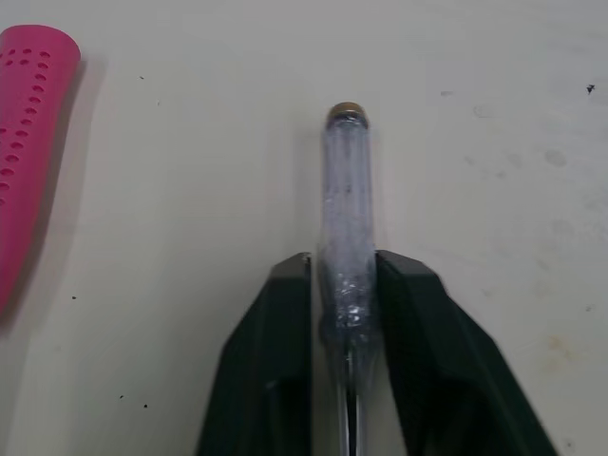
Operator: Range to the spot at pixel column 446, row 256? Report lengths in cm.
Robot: Approximately 10.3 centimetres.
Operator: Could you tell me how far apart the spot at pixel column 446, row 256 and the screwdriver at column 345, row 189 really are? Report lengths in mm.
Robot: It comes to 34 millimetres.
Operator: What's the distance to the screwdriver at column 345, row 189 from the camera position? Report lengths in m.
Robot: 0.103 metres.
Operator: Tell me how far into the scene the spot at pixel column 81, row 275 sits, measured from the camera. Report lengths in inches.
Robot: That's 3.9 inches.
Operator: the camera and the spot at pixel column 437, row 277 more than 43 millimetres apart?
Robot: Yes
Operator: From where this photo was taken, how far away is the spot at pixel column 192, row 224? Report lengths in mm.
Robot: I'd estimate 106 millimetres.
